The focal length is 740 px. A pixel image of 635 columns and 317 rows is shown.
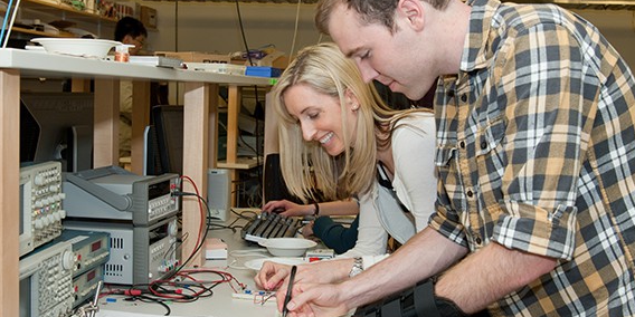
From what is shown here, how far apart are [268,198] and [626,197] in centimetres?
202

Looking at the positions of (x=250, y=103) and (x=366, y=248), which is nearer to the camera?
(x=366, y=248)

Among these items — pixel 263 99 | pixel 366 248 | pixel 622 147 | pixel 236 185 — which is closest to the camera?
pixel 622 147

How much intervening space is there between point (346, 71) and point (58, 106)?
0.81m

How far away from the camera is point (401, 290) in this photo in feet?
5.11

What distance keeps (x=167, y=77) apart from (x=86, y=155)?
653 millimetres

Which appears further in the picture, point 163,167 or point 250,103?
point 250,103

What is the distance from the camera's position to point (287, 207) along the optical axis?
2.76m

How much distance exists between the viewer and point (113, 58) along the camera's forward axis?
1.62m

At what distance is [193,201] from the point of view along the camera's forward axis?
79.0 inches

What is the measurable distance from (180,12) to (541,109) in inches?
265

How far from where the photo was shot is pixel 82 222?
1.71 m

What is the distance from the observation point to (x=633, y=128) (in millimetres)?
1119

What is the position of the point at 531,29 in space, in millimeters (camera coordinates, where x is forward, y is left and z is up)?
(1071, -308, 186)

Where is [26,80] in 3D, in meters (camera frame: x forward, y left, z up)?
(1.92, 0.75, 0.20)

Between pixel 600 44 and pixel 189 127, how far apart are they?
45.3 inches

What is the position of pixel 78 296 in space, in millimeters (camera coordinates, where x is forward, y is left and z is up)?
(1502, 481, -278)

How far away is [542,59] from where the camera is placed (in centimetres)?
104

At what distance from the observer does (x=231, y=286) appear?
5.92 ft

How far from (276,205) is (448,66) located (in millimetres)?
1610

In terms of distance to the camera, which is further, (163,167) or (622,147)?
(163,167)

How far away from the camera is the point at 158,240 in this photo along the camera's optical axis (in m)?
1.78

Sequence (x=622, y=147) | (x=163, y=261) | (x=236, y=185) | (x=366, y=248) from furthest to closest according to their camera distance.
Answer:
(x=236, y=185), (x=366, y=248), (x=163, y=261), (x=622, y=147)
